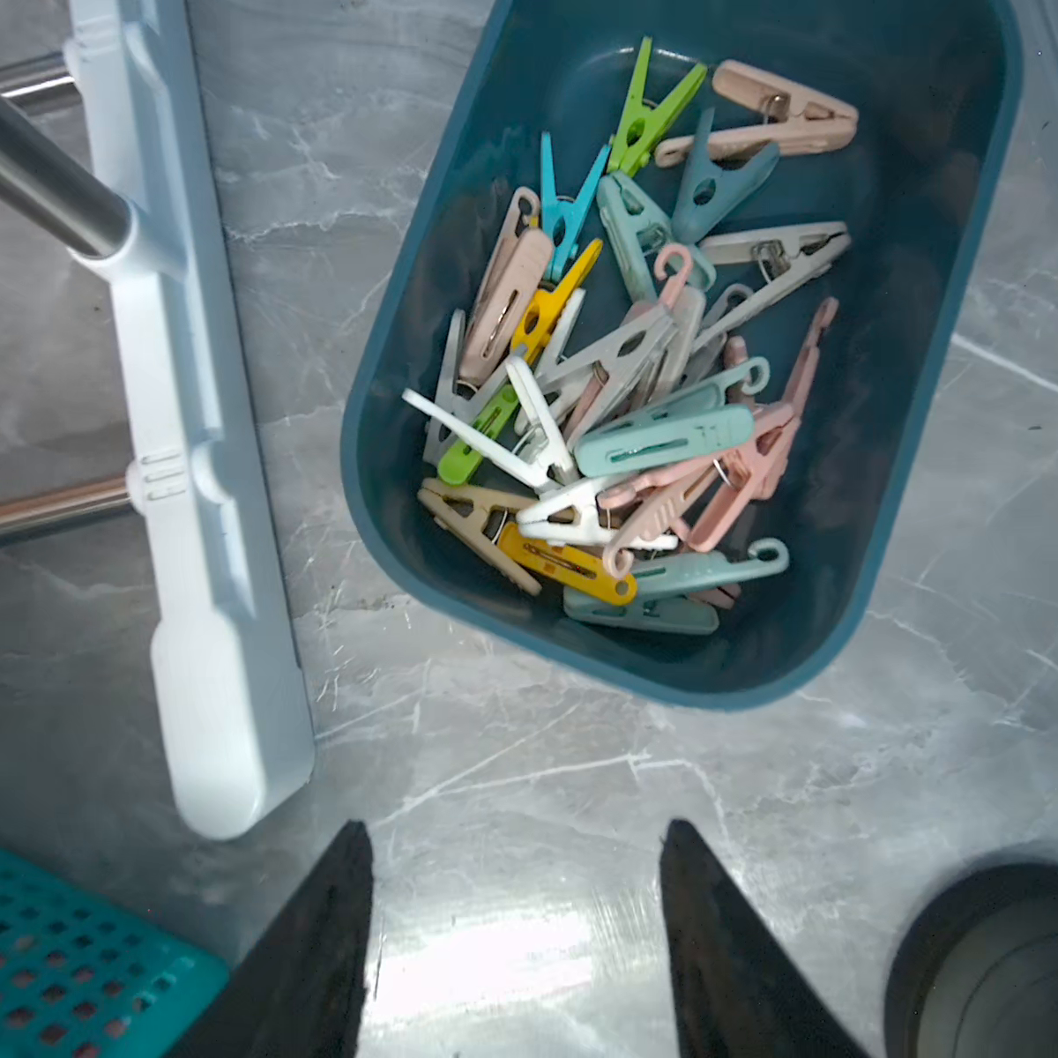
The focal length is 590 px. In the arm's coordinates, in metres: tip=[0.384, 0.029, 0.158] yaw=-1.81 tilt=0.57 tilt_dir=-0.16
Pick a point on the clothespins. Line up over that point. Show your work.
Clothespins: at (614, 393)
Going straight down, the gripper lands at: (538, 693)
Error right in the image ~ 0.027 m
Error up in the image ~ 0.103 m
Image right, in the arm's axes = (cos(yaw), sin(yaw)) = (cos(-1.81), sin(-1.81)) = (-0.237, -0.972)
Image up, in the arm's axes = (-sin(yaw), cos(yaw)) = (0.972, -0.237)
Move = error right * image right + error up * image up = 0.027 * (-0.237, -0.972) + 0.103 * (0.972, -0.237) = (0.094, -0.051) m
Target = tip + move = (0.384, 0.029) + (0.094, -0.051) = (0.478, -0.022) m
Length of the move = sqrt(0.094**2 + (-0.051)**2) = 0.107 m
Lined up before moving (within 0.02 m)? 0.107 >= 0.02, so no
